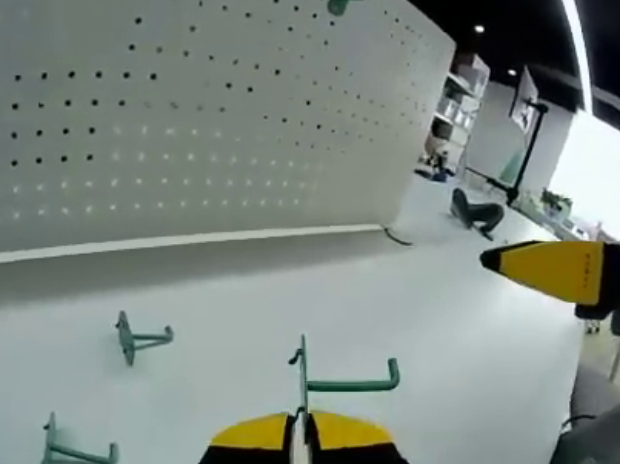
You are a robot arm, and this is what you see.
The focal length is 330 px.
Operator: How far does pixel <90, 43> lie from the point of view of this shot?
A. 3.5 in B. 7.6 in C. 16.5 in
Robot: B.
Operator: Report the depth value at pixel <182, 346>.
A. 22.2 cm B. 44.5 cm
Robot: A.
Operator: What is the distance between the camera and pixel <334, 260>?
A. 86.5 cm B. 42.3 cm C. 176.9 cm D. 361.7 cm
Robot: B.
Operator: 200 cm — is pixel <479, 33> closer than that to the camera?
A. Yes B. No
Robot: B.
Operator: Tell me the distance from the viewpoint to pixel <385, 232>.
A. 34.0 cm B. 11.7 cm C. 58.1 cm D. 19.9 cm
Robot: C.
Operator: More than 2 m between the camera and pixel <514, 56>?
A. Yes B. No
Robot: A.
